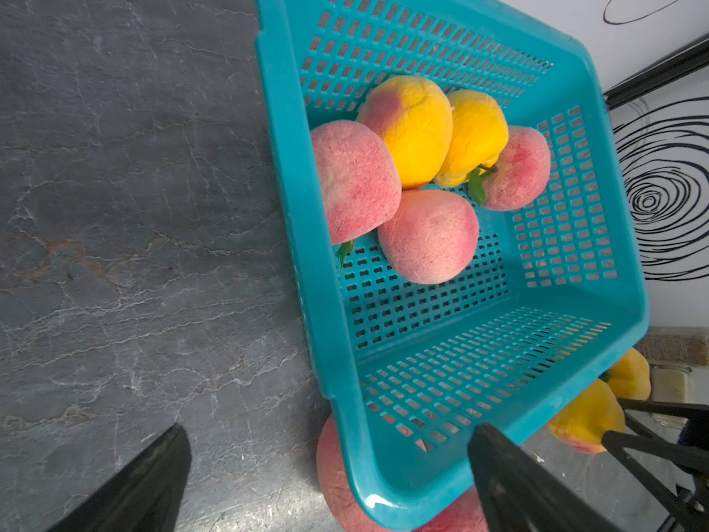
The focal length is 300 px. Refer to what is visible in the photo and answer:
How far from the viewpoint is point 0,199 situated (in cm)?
13.7

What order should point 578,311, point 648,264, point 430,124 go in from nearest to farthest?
point 430,124 < point 578,311 < point 648,264

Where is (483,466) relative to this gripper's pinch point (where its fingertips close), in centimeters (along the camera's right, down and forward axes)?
(4.6, 0.4, -0.3)

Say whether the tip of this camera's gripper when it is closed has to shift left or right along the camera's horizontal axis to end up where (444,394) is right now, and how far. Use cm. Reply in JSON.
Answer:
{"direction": "right", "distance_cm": 6.6}

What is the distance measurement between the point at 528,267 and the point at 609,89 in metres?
0.57

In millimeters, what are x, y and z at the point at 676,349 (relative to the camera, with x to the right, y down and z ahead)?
(487, 119, 499)

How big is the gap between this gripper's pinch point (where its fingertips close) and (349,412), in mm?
23

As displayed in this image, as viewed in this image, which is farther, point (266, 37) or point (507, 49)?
point (507, 49)

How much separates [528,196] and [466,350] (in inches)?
6.29

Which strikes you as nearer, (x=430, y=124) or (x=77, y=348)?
(x=77, y=348)

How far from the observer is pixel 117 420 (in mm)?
153

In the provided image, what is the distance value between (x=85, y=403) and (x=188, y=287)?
0.08 metres

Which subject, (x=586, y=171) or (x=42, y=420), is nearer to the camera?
(x=42, y=420)

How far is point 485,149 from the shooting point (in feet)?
0.86

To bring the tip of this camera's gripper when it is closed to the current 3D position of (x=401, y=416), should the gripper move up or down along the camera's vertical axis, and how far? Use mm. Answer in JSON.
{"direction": "down", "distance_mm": 32}

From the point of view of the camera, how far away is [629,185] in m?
0.68

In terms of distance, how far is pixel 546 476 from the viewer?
74 millimetres

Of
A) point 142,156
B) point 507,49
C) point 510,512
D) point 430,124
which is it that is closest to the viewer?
point 510,512

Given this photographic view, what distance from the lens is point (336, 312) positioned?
0.12m

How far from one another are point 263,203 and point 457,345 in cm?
19.7

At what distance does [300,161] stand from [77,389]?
16.3 centimetres

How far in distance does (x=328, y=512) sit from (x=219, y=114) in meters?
0.28

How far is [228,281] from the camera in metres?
0.20

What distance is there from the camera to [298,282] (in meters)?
0.12

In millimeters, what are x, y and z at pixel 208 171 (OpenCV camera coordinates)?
(-101, -61, 197)

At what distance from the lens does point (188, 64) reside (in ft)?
0.65

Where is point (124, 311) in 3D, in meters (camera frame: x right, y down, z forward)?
(-0.134, 0.025, 0.161)
